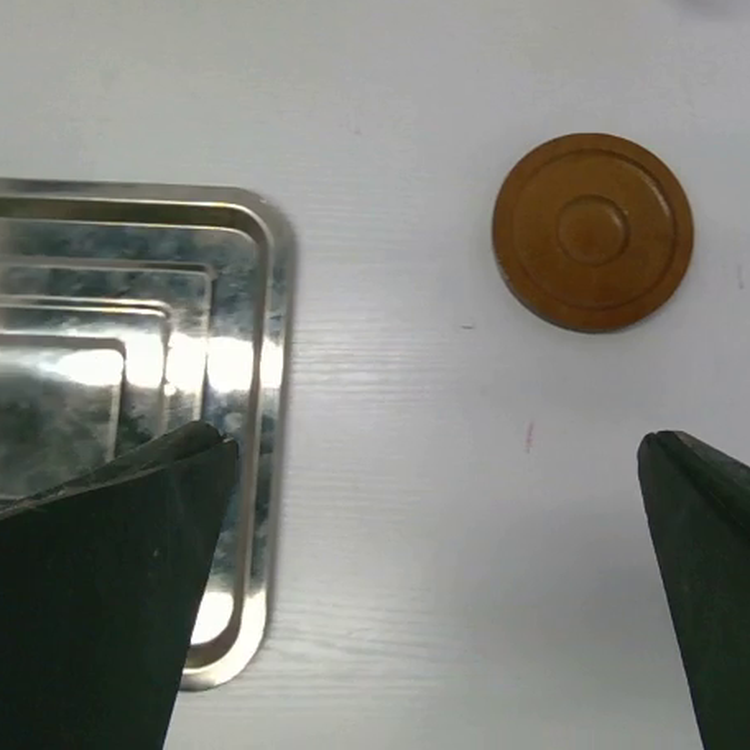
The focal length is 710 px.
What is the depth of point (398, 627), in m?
0.361
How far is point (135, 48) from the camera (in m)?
0.402
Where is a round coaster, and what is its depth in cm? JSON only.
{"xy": [592, 216], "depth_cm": 38.5}
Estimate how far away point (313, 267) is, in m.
0.386
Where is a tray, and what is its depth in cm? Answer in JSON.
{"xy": [7, 323], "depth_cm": 37.8}
